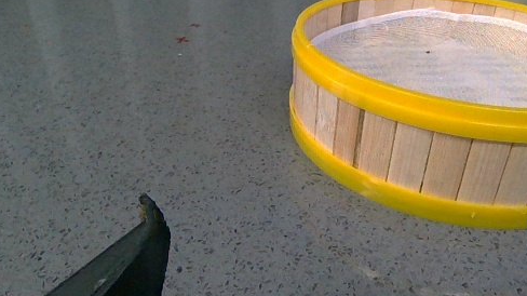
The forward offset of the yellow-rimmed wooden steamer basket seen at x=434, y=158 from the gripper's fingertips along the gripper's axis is 4 inches.
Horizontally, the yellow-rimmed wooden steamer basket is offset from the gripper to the right.
